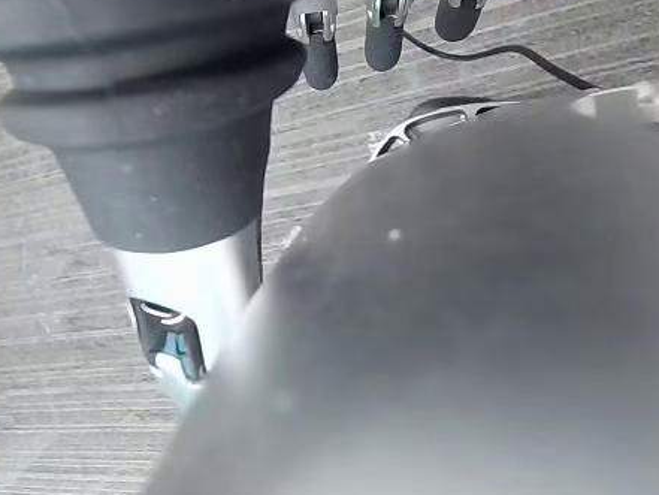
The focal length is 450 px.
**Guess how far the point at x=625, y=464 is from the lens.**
~2.1 inches

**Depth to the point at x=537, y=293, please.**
~2.8 inches

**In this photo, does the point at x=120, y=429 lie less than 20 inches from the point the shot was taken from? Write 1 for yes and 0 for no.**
0

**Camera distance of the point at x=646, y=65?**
~21.6 inches

